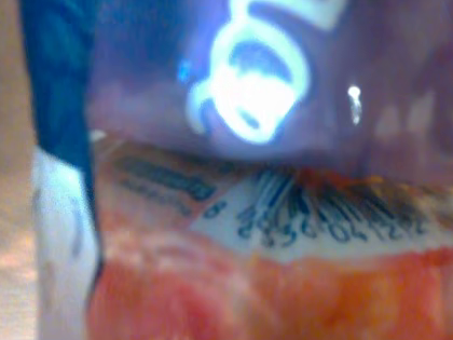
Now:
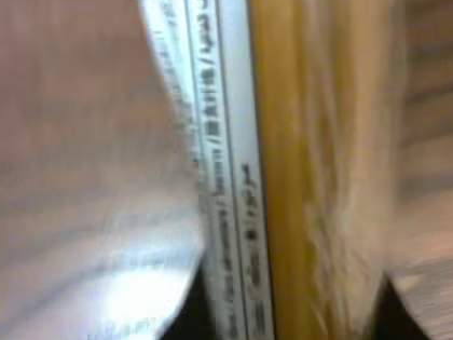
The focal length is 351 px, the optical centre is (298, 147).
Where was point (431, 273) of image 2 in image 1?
out of view
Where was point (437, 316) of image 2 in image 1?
out of view
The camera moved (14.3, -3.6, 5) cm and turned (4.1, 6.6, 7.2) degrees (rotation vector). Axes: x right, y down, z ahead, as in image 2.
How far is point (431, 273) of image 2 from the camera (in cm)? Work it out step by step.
Same point in image 1: out of view, so can't triangulate
Depth by eye ~ 11.6 cm
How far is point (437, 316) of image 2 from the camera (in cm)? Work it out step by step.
Same point in image 1: out of view, so can't triangulate
Depth by eye ~ 11.9 cm
